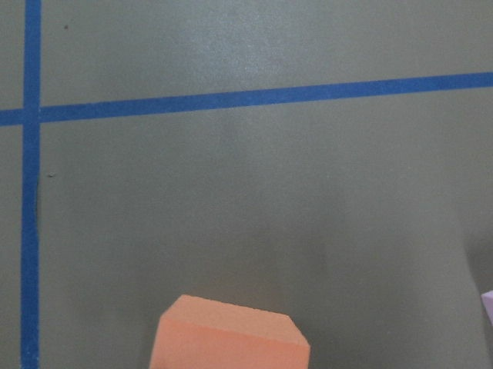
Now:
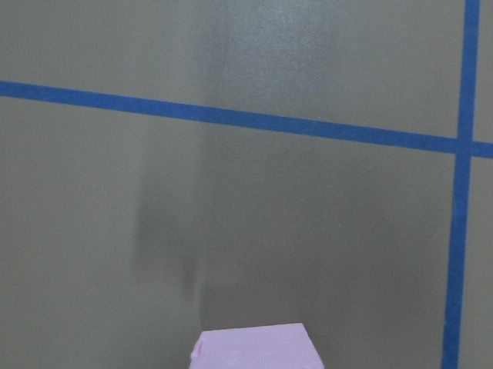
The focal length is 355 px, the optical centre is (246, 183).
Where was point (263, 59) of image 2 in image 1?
[449, 23]
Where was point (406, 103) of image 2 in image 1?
out of view
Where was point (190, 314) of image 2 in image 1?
[463, 280]
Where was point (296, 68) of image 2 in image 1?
[480, 25]
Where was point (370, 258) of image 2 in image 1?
out of view
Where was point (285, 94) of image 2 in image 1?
[479, 50]
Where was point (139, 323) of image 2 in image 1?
[418, 303]
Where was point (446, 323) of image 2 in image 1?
out of view
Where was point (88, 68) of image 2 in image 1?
[287, 64]
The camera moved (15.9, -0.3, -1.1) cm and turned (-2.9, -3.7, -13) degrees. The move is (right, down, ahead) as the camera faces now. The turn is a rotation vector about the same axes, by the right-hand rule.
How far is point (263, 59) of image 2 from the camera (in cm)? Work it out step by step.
Match in image 1: (449, 23)
Lens distortion: small
Without the rotation = (449, 23) rotated by (2.9, 3.7, 13) degrees = (521, 50)
Parallax in x = 521 - 263 = 258 px
Pixels from centre = 521 - 246 = 275 px
Depth = (focal length * move right - pixels from centre * move ahead) / parallax = (355 * 15.9 - 275 * (-1.1)) / 258 = (5644.5 - (-302.5)) / 258 = 5947 / 258 = 23.1 cm
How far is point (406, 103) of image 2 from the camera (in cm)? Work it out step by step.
Match in image 1: out of view, so can't triangulate
Depth by eye ≈ 22.7 cm
